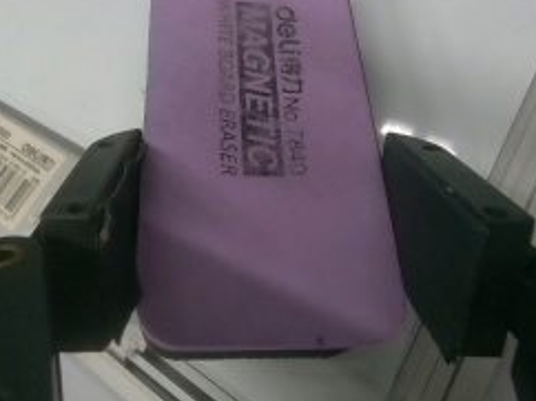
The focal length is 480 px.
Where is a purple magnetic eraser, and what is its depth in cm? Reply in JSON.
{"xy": [269, 260], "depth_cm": 8.5}
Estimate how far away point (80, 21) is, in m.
0.205
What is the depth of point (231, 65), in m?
0.106
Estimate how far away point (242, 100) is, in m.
0.099
